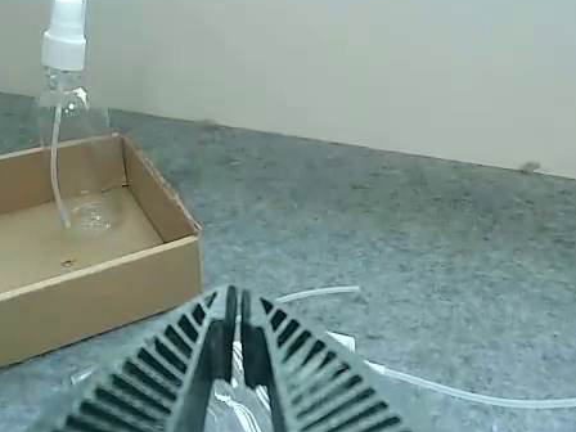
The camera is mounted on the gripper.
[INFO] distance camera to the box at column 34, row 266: 34.3 cm
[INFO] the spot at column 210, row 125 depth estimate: 51.6 cm
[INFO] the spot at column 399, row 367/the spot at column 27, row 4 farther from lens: The spot at column 27, row 4
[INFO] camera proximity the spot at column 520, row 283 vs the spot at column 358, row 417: The spot at column 358, row 417
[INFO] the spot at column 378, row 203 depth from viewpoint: 40.2 cm
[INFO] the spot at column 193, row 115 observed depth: 52.4 cm
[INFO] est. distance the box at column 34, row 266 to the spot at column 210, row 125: 22.1 cm
